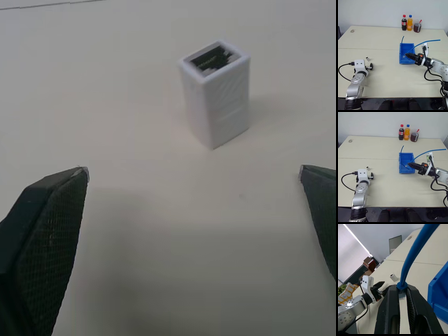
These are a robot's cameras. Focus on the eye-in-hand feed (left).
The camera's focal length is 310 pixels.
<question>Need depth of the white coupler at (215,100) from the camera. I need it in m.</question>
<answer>0.107 meters</answer>
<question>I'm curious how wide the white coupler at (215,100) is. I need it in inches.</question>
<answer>0.9 inches</answer>
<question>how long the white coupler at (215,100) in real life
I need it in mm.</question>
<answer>38 millimeters</answer>
